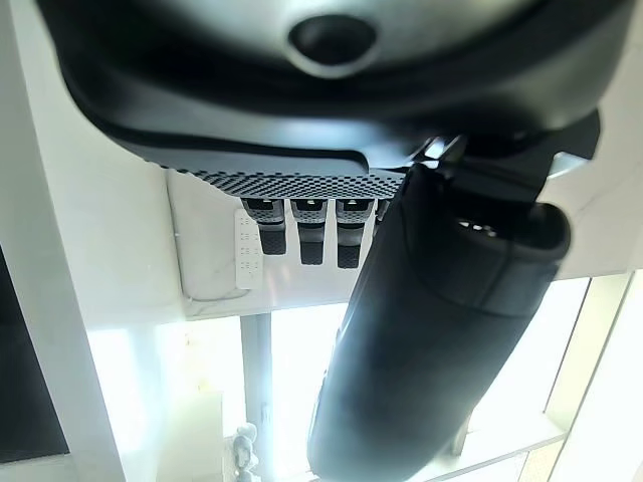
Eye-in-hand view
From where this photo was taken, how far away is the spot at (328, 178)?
8.3 cm
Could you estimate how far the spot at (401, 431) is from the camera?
7.4 cm
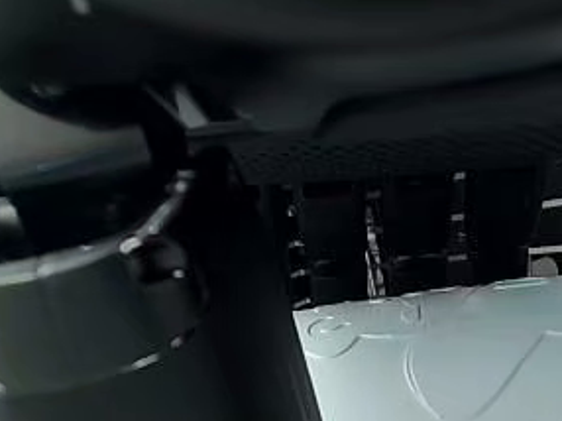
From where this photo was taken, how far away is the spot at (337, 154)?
8.1 cm
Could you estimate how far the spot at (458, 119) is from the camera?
6.7 cm
